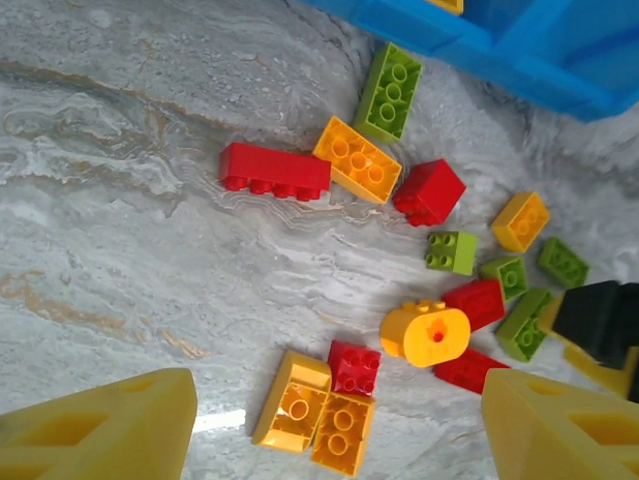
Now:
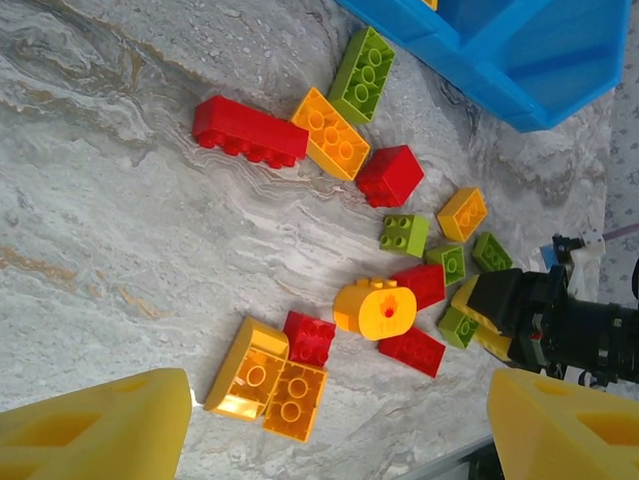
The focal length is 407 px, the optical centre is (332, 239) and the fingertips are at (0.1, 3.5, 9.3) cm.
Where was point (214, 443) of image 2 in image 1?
[266, 475]
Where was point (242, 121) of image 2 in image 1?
[261, 163]
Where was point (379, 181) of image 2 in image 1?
[415, 200]
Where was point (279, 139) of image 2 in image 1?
[300, 174]
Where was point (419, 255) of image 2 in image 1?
[468, 272]
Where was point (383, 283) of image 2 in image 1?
[429, 307]
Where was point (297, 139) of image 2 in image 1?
[319, 171]
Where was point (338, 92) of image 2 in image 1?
[363, 115]
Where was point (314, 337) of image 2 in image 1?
[358, 368]
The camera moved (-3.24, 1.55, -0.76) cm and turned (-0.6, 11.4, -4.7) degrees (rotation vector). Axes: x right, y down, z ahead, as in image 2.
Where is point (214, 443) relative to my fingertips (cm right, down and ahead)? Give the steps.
Same point in image 1: (266, 475)
Lens distortion: small
With the camera's turn undone = (266, 475) rotated by (0.6, -11.4, 4.7) degrees = (159, 473)
Shift in x = 159 - 214 = -55 px
Pixels from centre = 159 - 332 = -173 px
Depth = (focal length * move right - pixels from centre * move ahead) / shift = (407 * (-3.24) - (-173) * (-0.76)) / (-55) = (-1318.68 - 131.48) / (-55) = -1450.16 / (-55) = 26.4 cm
Right of the camera ≈ -7.8 cm
Down from the camera ≈ 13.3 cm
Offset = (right, down, depth) - fingertips = (-7.8, 13.3, 26.4) - (0.1, 3.5, 9.3) = (-7.9, 9.8, 17.1) cm
If I closed now, would that point be between the fingertips? no
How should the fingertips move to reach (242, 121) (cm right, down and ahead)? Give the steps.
Same point in image 1: (261, 163)
Lens distortion: small
With the camera's turn undone = (261, 163) rotated by (0.6, -11.4, 4.7) degrees = (180, 145)
Shift in x = 180 - 242 = -62 px
Pixels from centre = 180 - 332 = -152 px
Depth = (focal length * move right - pixels from centre * move ahead) / shift = (407 * (-3.24) - (-152) * (-0.76)) / (-62) = (-1318.68 - 115.52) / (-62) = -1434.2 / (-62) = 23.1 cm
Right of the camera = (x - centre x) * depth / focal length = (242 - 332) * 23.1 / 407 = -5.1 cm
Down from the camera = (y - centre y) * depth / focal length = (121 - 239) * 23.1 / 407 = -6.7 cm
Offset = (right, down, depth) - fingertips = (-5.1, -6.7, 23.1) - (0.1, 3.5, 9.3) = (-5.2, -10.2, 13.8) cm
If I closed now, would that point be between the fingertips? no
